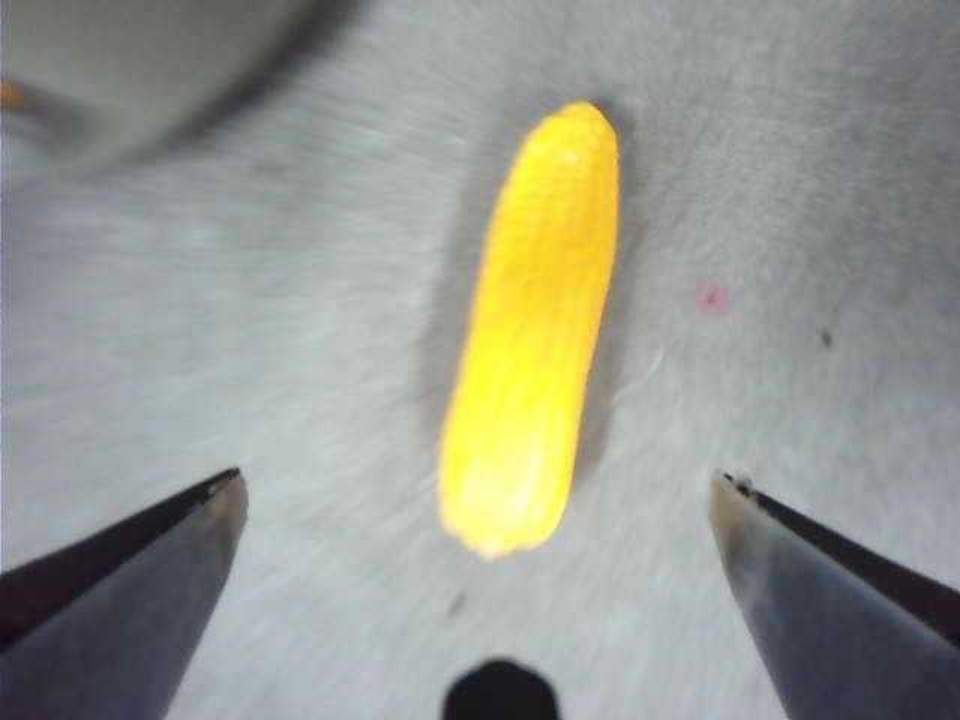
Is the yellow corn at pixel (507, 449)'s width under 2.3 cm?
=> no
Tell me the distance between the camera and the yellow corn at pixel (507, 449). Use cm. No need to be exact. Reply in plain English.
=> I'd estimate 20 cm.
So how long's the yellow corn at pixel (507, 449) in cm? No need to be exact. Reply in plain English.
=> 14 cm, roughly.
